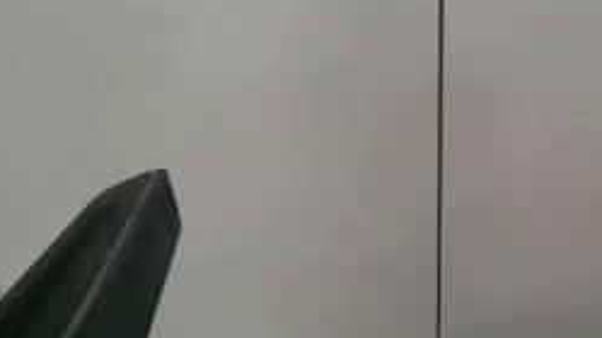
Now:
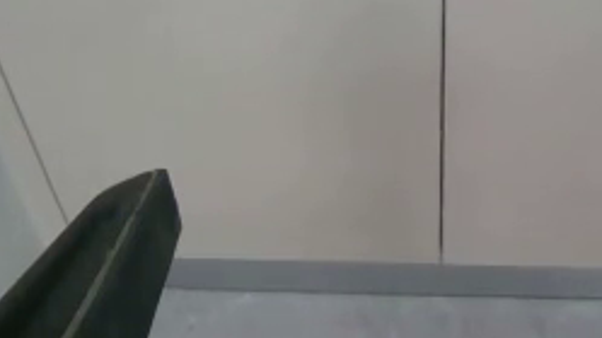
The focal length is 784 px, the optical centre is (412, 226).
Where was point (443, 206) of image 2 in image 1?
[440, 305]
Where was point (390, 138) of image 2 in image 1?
[378, 236]
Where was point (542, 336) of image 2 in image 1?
out of view
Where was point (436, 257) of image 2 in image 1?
out of view
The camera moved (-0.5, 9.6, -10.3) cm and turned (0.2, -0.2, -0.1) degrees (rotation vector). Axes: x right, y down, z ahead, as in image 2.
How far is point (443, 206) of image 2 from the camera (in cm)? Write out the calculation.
Match in image 1: (440, 305)
Lens distortion: small
With the camera's turn undone = (440, 305) rotated by (-0.2, 0.2, 0.1) degrees = (443, 308)
Parallax in y = 308 - 206 = 102 px
Pixels from centre = 308 - 226 = 82 px
Depth = (focal length * move down - pixels from centre * move ahead) / parallax = (784 * 9.6 - 82 * (-10.3)) / 102 = (7526.4 - (-844.6)) / 102 = 8371 / 102 = 82.1 cm
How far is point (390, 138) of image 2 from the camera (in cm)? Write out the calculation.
Match in image 1: (378, 236)
Lens distortion: small
With the camera's turn undone = (378, 236) rotated by (-0.2, 0.2, 0.1) degrees = (381, 239)
Parallax in y = 239 - 138 = 101 px
Pixels from centre = 239 - 226 = 13 px
Depth = (focal length * move down - pixels from centre * move ahead) / parallax = (784 * 9.6 - 13 * (-10.3)) / 101 = (7526.4 - (-133.9)) / 101 = 7660.3 / 101 = 75.8 cm
